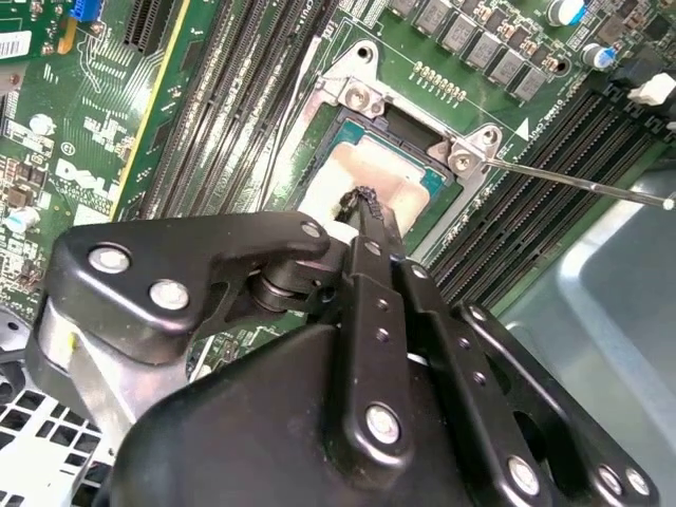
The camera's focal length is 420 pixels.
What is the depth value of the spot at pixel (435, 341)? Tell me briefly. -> About 0.098 meters from the camera.
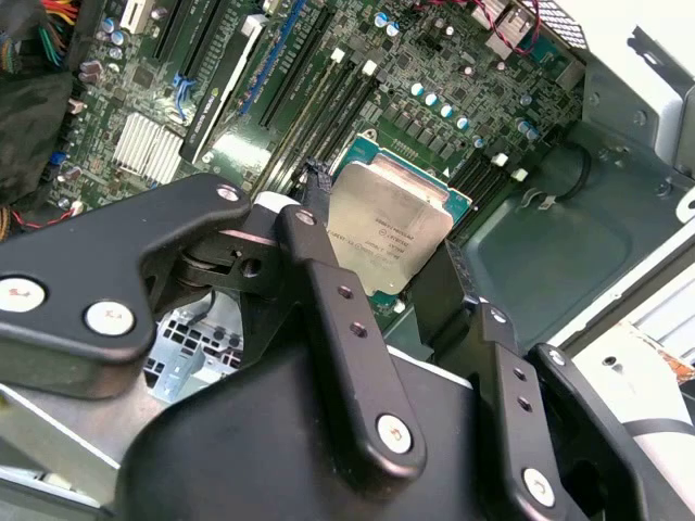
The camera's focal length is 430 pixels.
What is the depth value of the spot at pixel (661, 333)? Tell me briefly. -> About 0.441 meters from the camera.
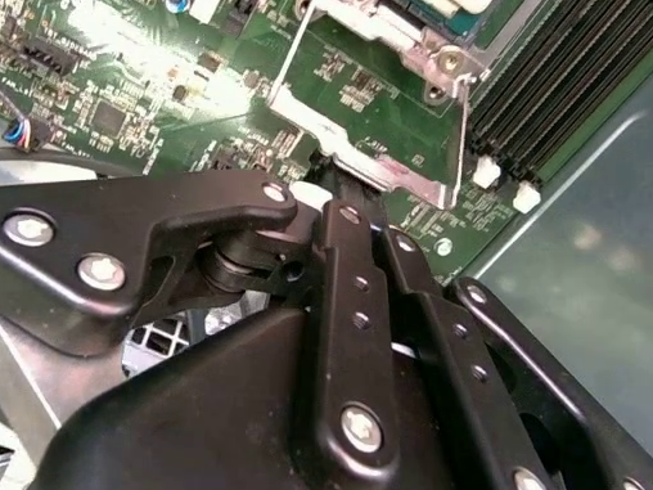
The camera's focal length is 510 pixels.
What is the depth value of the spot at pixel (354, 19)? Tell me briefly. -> About 0.167 meters from the camera.
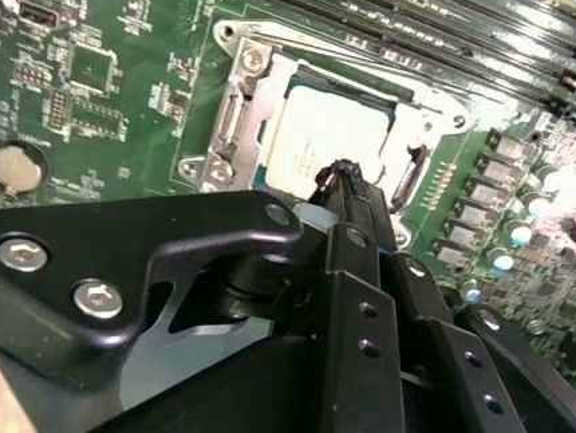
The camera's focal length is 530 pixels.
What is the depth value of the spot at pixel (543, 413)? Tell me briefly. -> About 0.098 meters from the camera.
